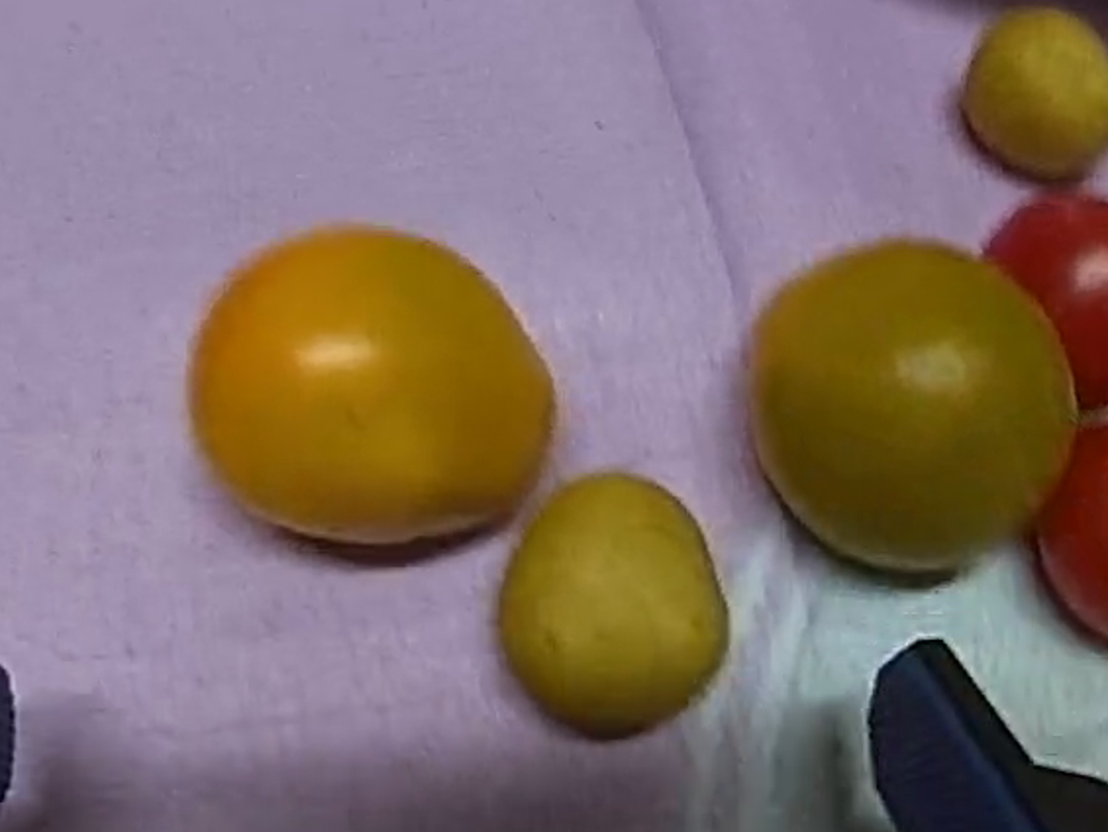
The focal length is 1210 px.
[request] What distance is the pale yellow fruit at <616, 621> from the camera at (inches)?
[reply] About 4.7 in.
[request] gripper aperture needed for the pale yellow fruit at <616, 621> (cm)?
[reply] About 2.5 cm.
